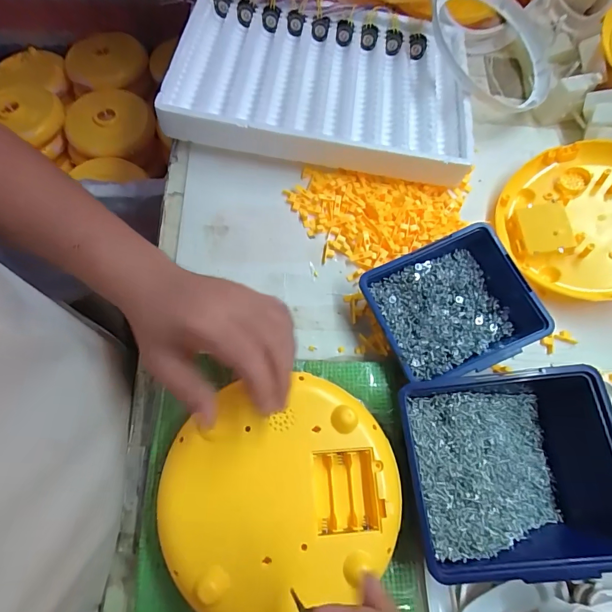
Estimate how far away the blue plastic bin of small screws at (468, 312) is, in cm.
35.8
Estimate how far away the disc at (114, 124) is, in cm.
81.0
